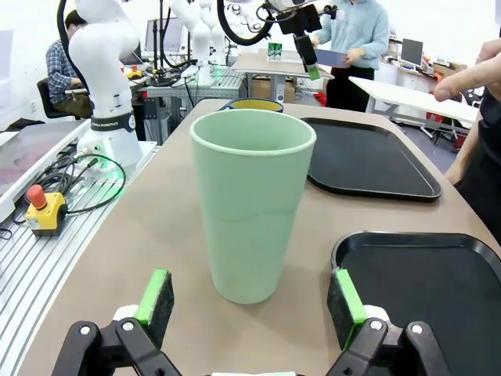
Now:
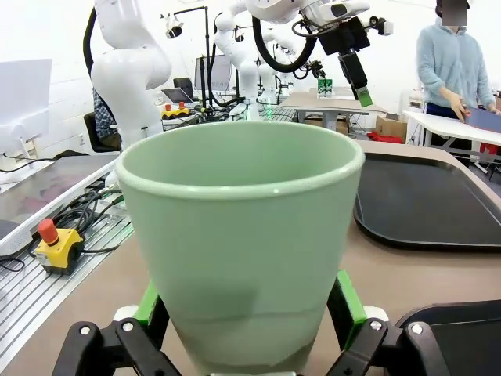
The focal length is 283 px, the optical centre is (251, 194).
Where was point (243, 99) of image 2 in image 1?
[196, 61]
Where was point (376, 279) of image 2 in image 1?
[322, 214]
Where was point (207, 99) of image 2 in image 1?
[158, 60]
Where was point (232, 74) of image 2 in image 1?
[183, 36]
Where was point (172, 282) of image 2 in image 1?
[229, 196]
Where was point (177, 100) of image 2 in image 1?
[128, 62]
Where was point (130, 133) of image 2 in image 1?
[103, 101]
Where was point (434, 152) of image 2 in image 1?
[374, 118]
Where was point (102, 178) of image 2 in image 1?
[72, 144]
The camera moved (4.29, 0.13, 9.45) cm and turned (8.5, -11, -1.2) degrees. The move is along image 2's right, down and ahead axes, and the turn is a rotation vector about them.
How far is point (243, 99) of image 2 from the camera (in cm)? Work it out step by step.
Same point in image 1: (196, 61)
Lens distortion: too large to triangulate
Depth ≈ 166.9 cm
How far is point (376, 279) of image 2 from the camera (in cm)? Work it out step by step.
Same point in image 1: (322, 214)
Lens distortion: too large to triangulate
Depth ≈ 25.4 cm
